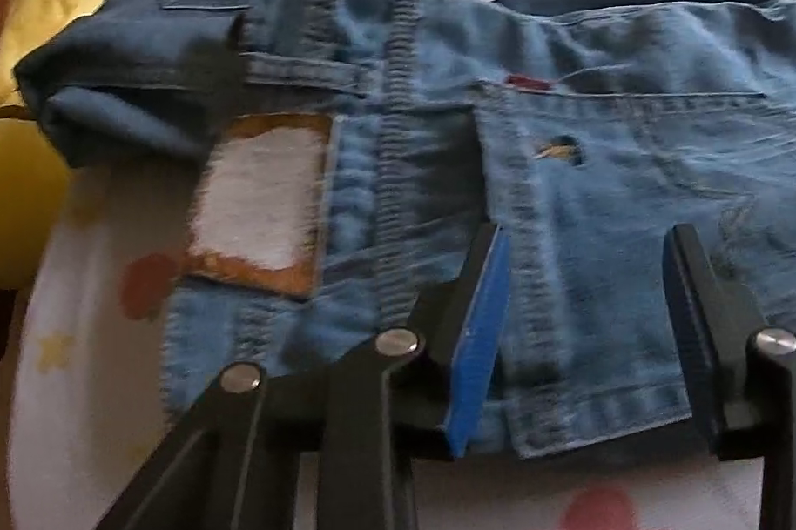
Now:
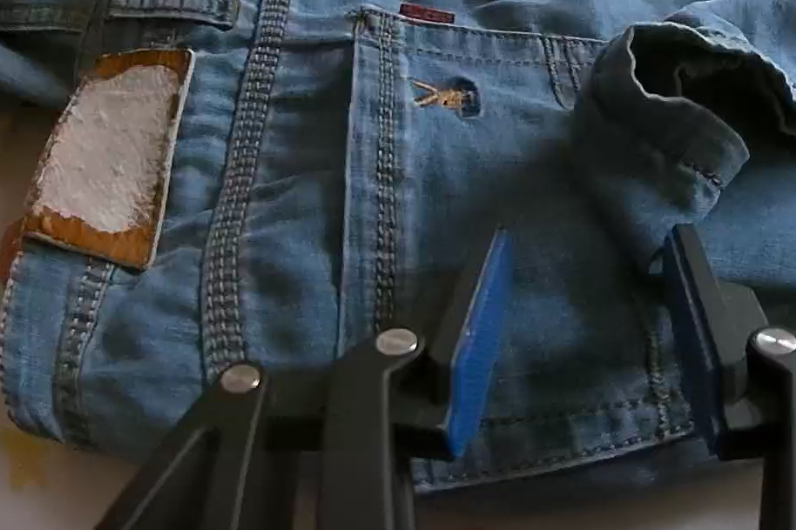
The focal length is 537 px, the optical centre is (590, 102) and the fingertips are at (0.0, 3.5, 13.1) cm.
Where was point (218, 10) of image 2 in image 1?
[352, 80]
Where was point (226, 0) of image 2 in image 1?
[358, 72]
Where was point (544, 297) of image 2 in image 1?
[650, 294]
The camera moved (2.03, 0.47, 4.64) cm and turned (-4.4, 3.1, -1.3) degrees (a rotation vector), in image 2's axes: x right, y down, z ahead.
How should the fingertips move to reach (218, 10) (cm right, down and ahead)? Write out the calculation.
In image 1: (352, 80)
Lens distortion: too large to triangulate
Estimated depth ≈ 14.9 cm
Right of the camera ≈ -12.7 cm
Down from the camera ≈ -3.2 cm
From the fingertips = (right, down, depth) − fingertips = (-12.7, -3.2, 14.9) − (0.0, 3.5, 13.1) = (-12.7, -6.7, 1.8) cm
Is that point where the fingertips would close? no
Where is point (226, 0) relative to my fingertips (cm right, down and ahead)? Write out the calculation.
In image 1: (358, 72)
Lens distortion: too large to triangulate
Estimated depth ≈ 15.2 cm
Right of the camera ≈ -12.6 cm
Down from the camera ≈ -3.5 cm
From the fingertips = (right, down, depth) − fingertips = (-12.6, -3.5, 15.2) − (0.0, 3.5, 13.1) = (-12.6, -7.0, 2.1) cm
Is that point where the fingertips would close? no
